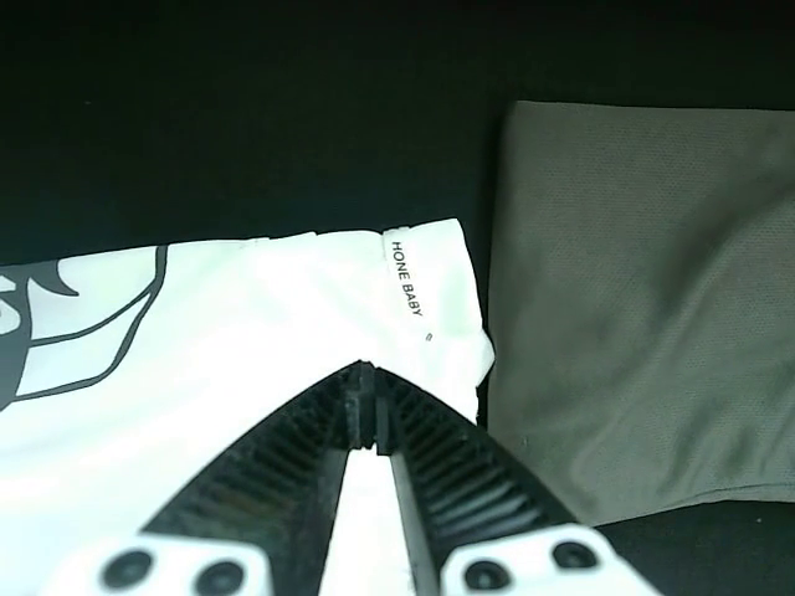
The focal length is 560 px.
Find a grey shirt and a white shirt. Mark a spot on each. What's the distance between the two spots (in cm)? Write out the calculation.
Grey shirt: at (632, 312), depth ≈ 19.2 cm
White shirt: at (249, 324), depth ≈ 21.0 cm
Offset in the image plane ≈ 13.7 cm
Depth offset = 21.0 - 19.2 = 1.8 cm
Straight-line distance = √(offset in the image plane² + depth offset²) = √(13.7² + 1.8²) = 13.8 cm
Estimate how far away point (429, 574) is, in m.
0.08
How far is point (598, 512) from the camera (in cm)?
19.3
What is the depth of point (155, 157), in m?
0.21
